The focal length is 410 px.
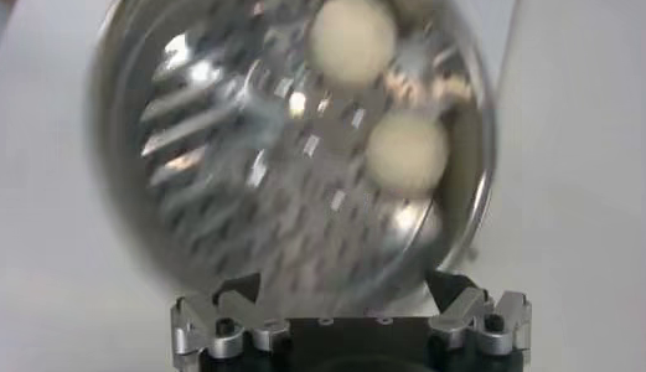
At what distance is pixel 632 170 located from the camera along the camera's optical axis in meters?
0.598

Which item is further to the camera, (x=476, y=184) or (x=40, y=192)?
(x=40, y=192)

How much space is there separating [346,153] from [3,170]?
339 millimetres

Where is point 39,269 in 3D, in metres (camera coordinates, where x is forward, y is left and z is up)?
(0.404, 0.282, -0.083)

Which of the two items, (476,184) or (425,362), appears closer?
(425,362)

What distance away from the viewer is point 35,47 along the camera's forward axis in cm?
41.9

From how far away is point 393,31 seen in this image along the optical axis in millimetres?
349

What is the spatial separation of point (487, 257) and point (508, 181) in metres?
0.108

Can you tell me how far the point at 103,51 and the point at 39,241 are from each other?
26.5 centimetres

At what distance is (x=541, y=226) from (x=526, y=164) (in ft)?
0.296

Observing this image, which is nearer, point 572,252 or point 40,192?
point 40,192

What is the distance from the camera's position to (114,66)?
0.873ft

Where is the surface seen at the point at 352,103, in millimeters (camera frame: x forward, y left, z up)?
(364, -27, 73)

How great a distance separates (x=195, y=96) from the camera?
32.0 centimetres

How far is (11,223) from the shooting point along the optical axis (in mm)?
400

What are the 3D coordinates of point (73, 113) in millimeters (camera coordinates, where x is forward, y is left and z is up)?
(425, 260, 76)

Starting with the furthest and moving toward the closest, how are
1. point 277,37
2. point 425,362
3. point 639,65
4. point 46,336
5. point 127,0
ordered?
1. point 639,65
2. point 46,336
3. point 277,37
4. point 127,0
5. point 425,362

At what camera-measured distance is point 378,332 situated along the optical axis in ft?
0.512

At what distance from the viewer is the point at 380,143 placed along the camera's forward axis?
0.350 metres

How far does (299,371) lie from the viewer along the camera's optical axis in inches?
5.38

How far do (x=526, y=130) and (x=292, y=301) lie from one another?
0.421 meters

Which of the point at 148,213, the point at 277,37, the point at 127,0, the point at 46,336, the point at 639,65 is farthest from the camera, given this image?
the point at 639,65

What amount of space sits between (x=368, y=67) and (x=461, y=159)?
11.1 cm
